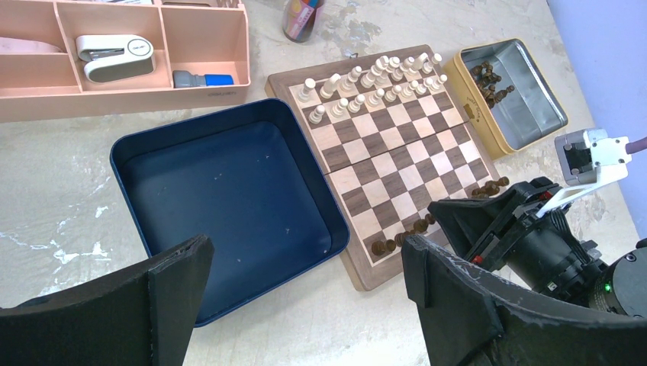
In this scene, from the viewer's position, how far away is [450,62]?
517 millimetres

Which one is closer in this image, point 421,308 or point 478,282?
point 478,282

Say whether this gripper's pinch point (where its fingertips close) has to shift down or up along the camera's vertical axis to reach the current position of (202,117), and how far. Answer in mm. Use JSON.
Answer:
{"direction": "up", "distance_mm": 95}

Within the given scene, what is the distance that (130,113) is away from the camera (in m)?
0.354

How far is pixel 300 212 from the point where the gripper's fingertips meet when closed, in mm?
245

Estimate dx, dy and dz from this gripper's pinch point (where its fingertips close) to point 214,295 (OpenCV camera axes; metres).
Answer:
(-0.109, 0.086, 0.184)

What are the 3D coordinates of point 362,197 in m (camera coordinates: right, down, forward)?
(0.041, 0.013, 0.401)

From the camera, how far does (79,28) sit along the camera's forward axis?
0.993 feet

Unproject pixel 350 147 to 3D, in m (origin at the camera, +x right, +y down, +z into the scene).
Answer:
(0.028, -0.049, 0.415)

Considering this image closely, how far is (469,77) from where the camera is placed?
49.4cm

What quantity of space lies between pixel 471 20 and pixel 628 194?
0.493 metres

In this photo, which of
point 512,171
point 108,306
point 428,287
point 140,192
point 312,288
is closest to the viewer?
point 108,306

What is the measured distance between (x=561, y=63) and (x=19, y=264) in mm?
955

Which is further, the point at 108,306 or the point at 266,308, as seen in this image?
the point at 266,308

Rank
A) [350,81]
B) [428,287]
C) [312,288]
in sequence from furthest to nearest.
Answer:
1. [350,81]
2. [312,288]
3. [428,287]

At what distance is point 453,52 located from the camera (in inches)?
23.15

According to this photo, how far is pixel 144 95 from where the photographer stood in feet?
1.091

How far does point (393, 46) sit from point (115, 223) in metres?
0.465

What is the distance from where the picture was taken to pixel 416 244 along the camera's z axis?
0.450 feet

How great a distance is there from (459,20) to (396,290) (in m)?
0.523

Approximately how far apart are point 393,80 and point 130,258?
399mm

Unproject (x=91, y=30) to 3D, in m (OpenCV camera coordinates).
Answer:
(-0.226, -0.149, 0.308)

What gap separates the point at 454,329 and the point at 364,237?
11.47 inches

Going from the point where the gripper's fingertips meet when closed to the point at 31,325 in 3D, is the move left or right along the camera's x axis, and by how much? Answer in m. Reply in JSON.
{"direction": "left", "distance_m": 0.044}

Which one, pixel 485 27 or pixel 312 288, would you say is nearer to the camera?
pixel 312 288

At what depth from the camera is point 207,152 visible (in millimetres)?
371

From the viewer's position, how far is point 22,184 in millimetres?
302
